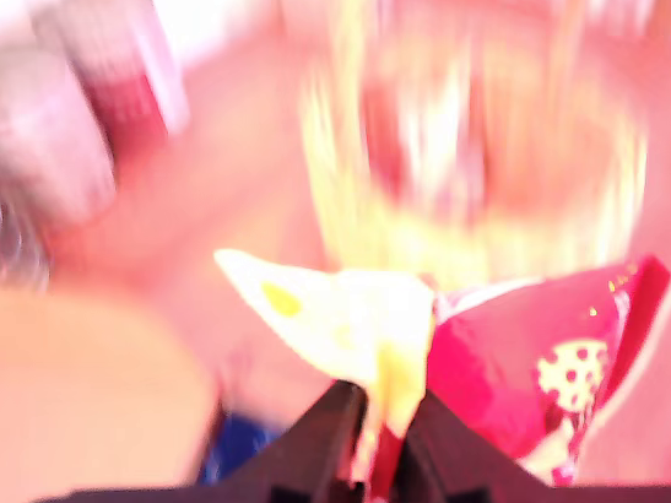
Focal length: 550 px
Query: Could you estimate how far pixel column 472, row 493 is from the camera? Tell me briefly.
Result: Estimated at 0.064 m.
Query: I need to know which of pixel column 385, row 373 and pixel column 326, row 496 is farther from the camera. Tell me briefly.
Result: pixel column 385, row 373
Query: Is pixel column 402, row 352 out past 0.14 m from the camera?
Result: No.
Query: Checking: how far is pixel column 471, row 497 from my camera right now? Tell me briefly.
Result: Looks like 0.064 m.
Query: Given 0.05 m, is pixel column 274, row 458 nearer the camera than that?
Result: No.
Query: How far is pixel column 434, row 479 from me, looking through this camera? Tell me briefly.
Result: Roughly 0.080 m.
